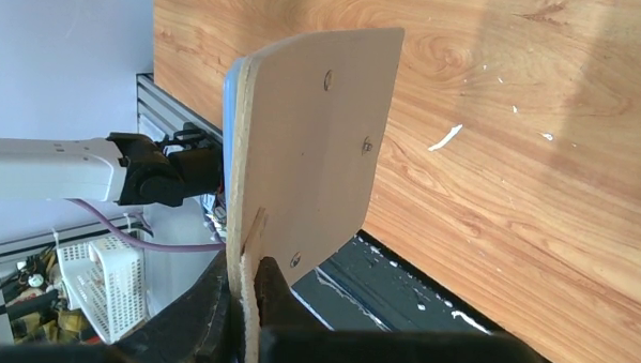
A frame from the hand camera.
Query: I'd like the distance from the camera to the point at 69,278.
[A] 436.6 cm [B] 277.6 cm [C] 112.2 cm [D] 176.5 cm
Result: [C] 112.2 cm
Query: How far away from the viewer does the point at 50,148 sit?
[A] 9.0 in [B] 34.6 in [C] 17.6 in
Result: [C] 17.6 in
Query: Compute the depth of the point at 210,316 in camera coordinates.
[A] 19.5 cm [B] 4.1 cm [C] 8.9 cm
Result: [C] 8.9 cm
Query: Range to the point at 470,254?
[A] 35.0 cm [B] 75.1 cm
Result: [A] 35.0 cm
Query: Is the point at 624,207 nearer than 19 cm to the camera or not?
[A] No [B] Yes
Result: [A] No
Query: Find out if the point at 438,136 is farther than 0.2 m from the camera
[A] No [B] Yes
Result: [B] Yes
